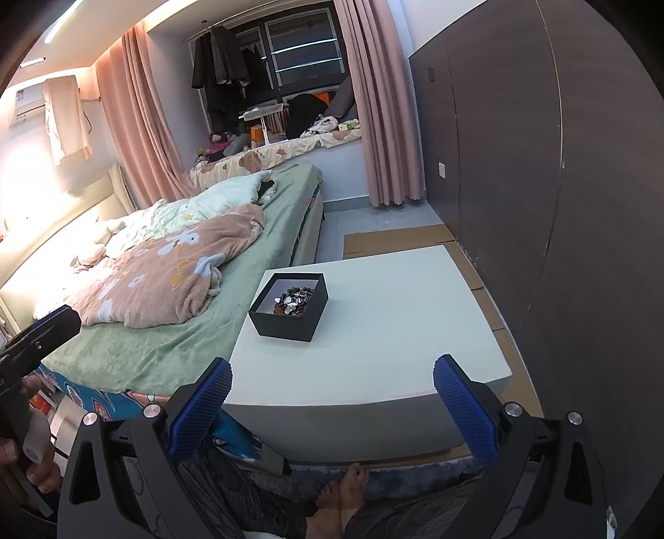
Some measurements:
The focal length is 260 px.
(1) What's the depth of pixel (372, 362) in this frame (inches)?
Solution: 14.4 inches from the camera.
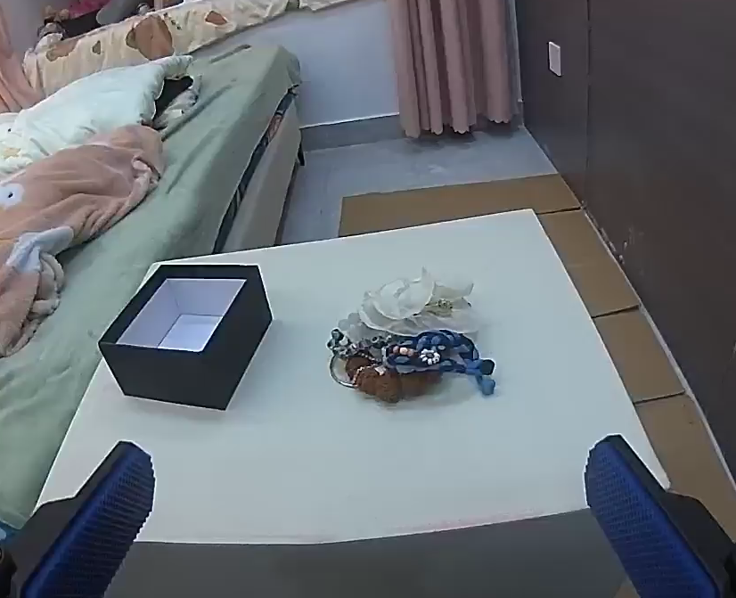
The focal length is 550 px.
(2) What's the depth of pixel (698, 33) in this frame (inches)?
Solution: 26.6 inches from the camera.
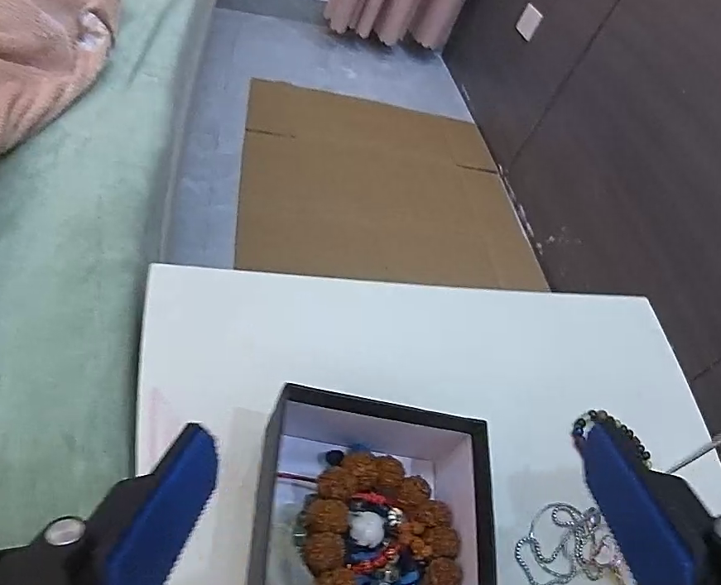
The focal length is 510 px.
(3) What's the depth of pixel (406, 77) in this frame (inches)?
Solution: 61.2 inches from the camera.
